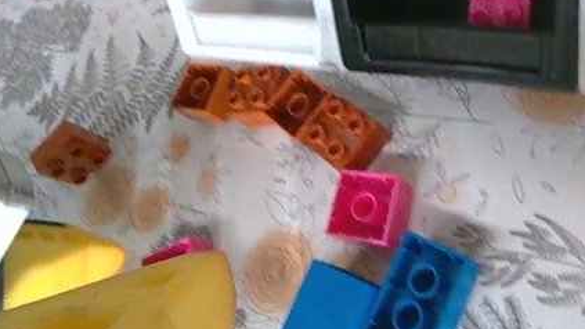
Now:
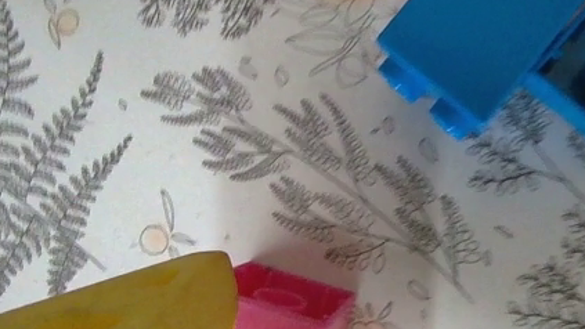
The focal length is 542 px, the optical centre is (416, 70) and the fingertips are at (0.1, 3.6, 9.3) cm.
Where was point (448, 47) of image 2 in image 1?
out of view
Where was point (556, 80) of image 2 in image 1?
out of view
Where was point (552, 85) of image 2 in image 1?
out of view
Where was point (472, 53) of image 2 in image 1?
out of view
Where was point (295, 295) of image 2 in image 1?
out of view
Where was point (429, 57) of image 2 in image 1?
out of view
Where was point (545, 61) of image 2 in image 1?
[367, 327]
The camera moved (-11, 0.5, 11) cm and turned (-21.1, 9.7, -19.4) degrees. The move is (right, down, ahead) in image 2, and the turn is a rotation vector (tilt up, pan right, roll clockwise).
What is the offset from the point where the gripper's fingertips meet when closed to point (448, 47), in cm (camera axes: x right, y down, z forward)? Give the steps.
Match in image 1: out of view, so can't triangulate
Estimated depth ≈ 12.2 cm
Right of the camera = (x - centre x) * depth / focal length = (448 - 416) * 12.2 / 542 = 0.7 cm
Down from the camera = (y - centre y) * depth / focal length = (47 - 70) * 12.2 / 542 = -0.5 cm
Offset = (right, down, depth) - fingertips = (0.7, -0.5, 12.2) - (0.1, 3.6, 9.3) = (0.6, -4.1, 2.9) cm
If I closed now, would that point be between the fingertips? no
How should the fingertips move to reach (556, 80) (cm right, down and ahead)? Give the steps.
Match in image 1: out of view, so can't triangulate
Estimated depth ≈ 14.0 cm
Right of the camera = (x - centre x) * depth / focal length = (556 - 416) * 14.0 / 542 = 3.6 cm
Down from the camera = (y - centre y) * depth / focal length = (80 - 70) * 14.0 / 542 = 0.3 cm
Offset = (right, down, depth) - fingertips = (3.6, 0.3, 14.0) - (0.1, 3.6, 9.3) = (3.5, -3.3, 4.7) cm
If I closed now, would that point be between the fingertips? no
